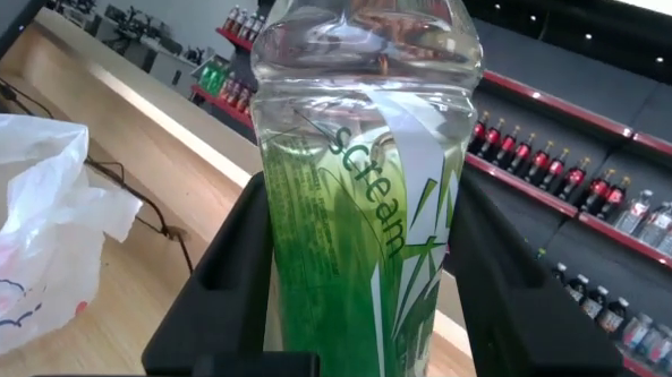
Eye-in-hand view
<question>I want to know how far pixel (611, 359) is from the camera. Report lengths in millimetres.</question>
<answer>Maybe 64 millimetres.</answer>
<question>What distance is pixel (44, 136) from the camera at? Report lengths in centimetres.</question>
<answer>Approximately 38.9 centimetres.</answer>
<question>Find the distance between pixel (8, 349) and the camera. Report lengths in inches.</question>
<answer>Around 11.0 inches.</answer>
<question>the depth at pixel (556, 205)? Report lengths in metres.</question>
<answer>Roughly 1.659 metres.</answer>
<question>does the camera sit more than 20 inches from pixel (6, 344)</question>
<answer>No.</answer>
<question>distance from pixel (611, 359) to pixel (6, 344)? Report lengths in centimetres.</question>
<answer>Just about 37.4 centimetres.</answer>
